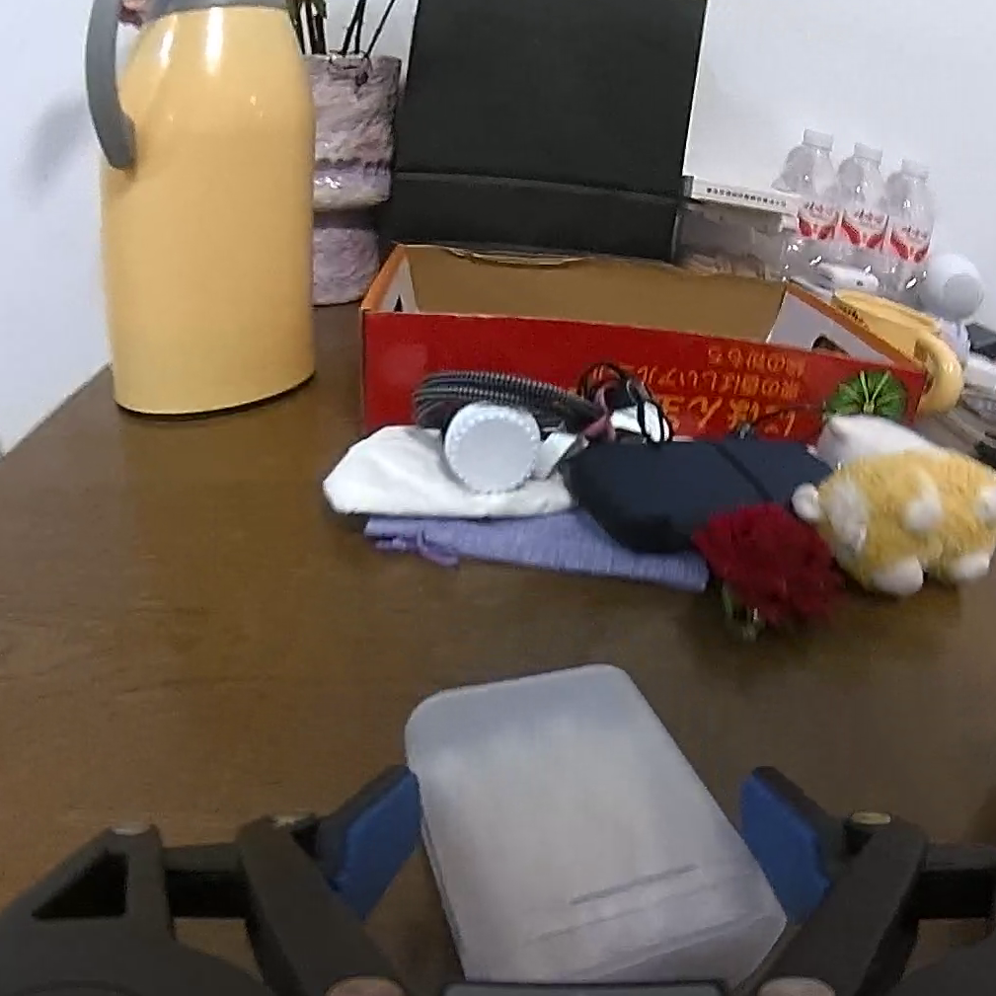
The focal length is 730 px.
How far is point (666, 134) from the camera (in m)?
0.537
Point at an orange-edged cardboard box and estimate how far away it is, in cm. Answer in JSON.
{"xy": [727, 352], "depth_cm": 36.6}
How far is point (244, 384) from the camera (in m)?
0.385
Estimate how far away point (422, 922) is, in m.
0.164
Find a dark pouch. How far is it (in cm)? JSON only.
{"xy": [651, 496], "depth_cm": 29.5}
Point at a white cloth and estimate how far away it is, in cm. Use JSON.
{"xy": [393, 473], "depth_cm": 29.8}
